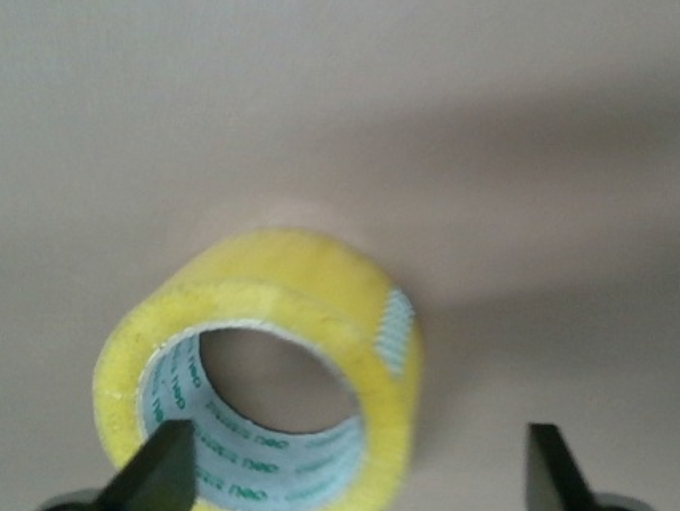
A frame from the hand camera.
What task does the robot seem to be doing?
The gripper seems to be lining up to pick up a roll of tape.

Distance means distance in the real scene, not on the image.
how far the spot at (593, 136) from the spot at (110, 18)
172 millimeters

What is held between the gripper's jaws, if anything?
Nothing appears to be held

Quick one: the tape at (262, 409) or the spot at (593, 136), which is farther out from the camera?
the tape at (262, 409)

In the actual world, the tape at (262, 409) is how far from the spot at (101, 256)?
87 millimeters

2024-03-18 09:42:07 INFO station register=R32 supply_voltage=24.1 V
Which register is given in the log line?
The log line gives register R32.

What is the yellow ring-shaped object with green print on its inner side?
A roll of packing tape

